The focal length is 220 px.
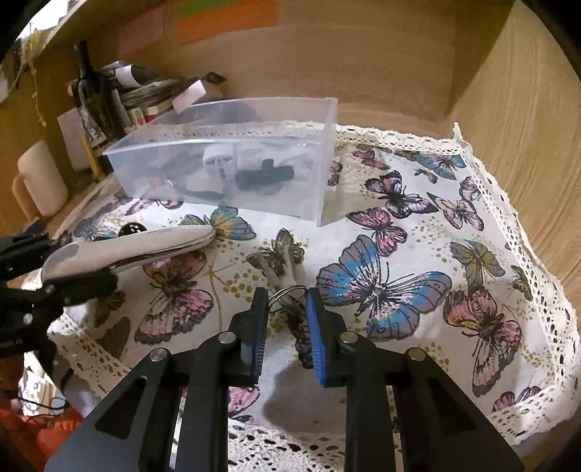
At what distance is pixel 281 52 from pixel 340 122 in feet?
0.568

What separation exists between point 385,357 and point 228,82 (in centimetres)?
46.6

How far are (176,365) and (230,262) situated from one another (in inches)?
4.10

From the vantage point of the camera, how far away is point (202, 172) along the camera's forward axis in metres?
0.182

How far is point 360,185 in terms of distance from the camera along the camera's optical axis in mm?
224

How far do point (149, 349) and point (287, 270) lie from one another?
0.112 metres

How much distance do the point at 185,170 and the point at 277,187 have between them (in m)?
0.089

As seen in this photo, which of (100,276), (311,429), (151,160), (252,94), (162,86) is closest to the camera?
(311,429)

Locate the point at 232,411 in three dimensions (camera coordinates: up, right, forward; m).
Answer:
(-0.090, -0.028, 0.090)

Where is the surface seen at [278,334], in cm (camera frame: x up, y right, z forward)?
(-5.5, -0.4, 12.5)

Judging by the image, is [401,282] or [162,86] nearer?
[401,282]

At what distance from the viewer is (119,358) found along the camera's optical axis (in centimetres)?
10.7

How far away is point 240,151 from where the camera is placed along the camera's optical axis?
0.511ft

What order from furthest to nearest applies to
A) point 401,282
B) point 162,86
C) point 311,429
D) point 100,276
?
point 162,86, point 401,282, point 100,276, point 311,429

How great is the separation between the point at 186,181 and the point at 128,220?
0.090 metres

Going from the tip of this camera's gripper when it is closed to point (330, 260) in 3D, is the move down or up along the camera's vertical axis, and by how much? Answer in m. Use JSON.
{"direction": "up", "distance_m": 0.022}

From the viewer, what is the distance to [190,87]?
11.64 inches

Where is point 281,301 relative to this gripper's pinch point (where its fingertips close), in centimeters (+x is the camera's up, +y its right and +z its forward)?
(-0.2, -0.3, 0.9)

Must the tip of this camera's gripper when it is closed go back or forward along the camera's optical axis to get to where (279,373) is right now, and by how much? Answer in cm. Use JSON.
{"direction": "back", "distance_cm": 2.2}

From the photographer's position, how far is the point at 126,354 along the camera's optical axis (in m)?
0.110

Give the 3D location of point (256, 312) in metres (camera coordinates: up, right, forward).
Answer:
(-0.032, -0.013, 0.095)

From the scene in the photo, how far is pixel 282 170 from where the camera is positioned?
16.1cm

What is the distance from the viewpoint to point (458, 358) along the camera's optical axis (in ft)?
0.314

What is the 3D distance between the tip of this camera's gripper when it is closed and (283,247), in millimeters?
54

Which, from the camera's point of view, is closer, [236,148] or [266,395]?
[266,395]

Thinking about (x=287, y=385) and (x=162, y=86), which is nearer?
(x=287, y=385)

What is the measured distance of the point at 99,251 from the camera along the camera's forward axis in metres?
0.110
